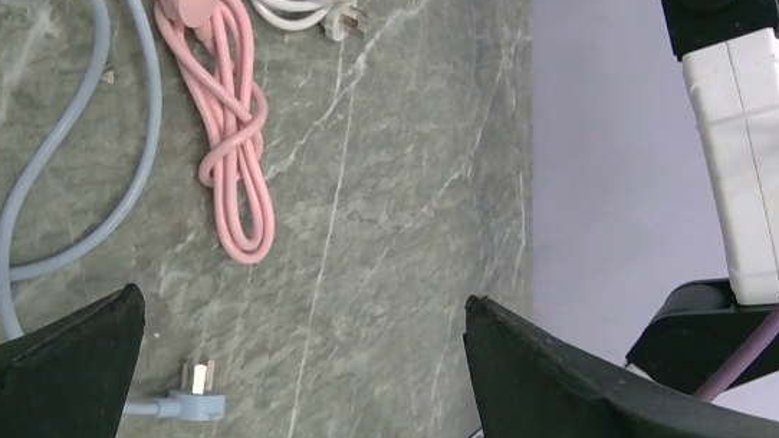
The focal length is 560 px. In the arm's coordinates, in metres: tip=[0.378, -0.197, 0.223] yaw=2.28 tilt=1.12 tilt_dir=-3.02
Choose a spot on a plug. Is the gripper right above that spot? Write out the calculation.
Plug: at (190, 399)
Where the gripper would land: (11, 259)
Offset right in the picture ≈ 0.091 m
Offset up in the picture ≈ -0.089 m
Picture right, in the arm's axes = (cos(yaw), sin(yaw)) = (cos(2.28), sin(2.28)) = (-0.651, 0.759)
Picture up, in the arm's axes = (-sin(yaw), cos(yaw)) = (-0.759, -0.651)
Move = offset right × picture right + offset up × picture up = 0.091 × (-0.651, 0.759) + (-0.089) × (-0.759, -0.651) = (0.008, 0.127) m
Goal = tip + move = (0.378, -0.197) + (0.008, 0.127) = (0.386, -0.070) m
Length of the move = √(0.008² + 0.127²) = 0.127 m
Lined up (within 0.02 m)? 0.127 ≥ 0.02, so no
